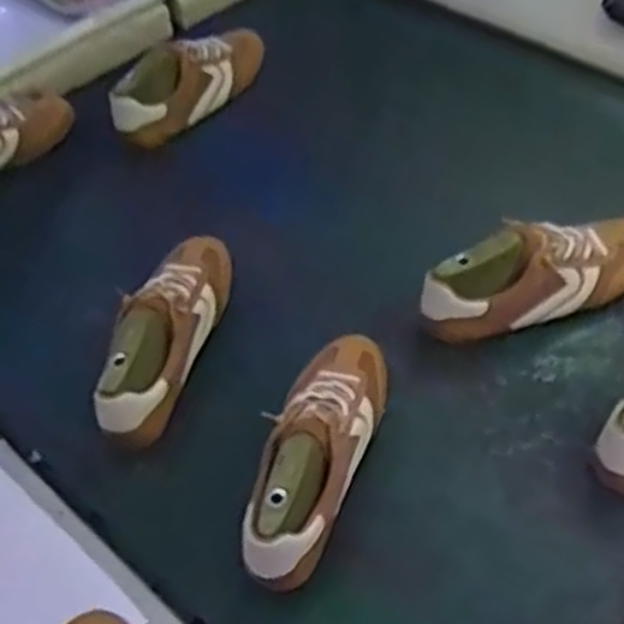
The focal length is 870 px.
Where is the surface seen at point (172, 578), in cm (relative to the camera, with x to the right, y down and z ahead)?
(-13.5, 26.0, 83.2)

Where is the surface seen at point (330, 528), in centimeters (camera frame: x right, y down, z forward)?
(1.5, 18.3, 72.3)

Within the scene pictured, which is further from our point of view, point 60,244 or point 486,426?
point 60,244

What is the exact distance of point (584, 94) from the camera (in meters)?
1.10

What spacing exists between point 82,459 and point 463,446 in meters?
0.35

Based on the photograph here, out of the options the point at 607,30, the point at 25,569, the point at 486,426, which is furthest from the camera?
the point at 607,30

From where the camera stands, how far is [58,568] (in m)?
0.70

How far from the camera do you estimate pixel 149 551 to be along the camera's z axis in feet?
2.71

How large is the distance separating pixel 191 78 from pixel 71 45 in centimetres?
19.9

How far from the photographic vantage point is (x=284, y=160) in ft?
3.60

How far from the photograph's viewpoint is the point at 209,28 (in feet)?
4.51

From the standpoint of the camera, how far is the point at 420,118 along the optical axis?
1102 mm

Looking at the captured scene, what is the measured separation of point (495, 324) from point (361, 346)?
138 mm

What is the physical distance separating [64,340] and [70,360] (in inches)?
1.08

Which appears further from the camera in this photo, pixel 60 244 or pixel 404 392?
pixel 60 244

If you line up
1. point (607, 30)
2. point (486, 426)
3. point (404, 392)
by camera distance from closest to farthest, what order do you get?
1. point (486, 426)
2. point (404, 392)
3. point (607, 30)

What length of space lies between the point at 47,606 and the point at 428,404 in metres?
0.38

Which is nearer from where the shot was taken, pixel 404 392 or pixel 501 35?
pixel 404 392

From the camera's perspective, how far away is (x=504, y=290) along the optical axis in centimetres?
84.2

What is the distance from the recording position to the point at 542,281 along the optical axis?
0.84m

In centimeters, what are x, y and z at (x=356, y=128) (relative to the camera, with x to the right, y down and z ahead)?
(5.7, -23.2, 111.6)

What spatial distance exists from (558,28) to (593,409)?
1.933 feet

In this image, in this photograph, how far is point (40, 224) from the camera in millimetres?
1174
